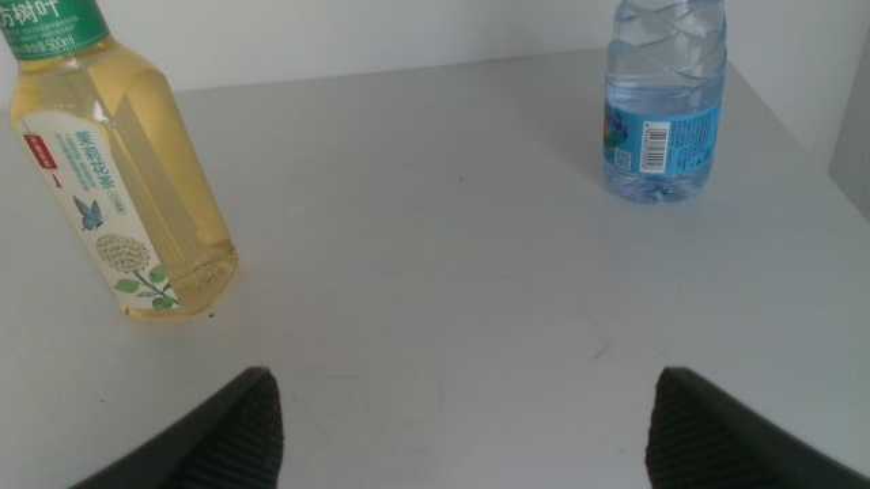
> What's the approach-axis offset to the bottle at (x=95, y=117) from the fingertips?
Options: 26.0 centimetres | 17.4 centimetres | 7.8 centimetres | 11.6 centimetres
17.4 centimetres
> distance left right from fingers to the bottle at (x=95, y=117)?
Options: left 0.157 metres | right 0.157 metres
left 0.157 metres
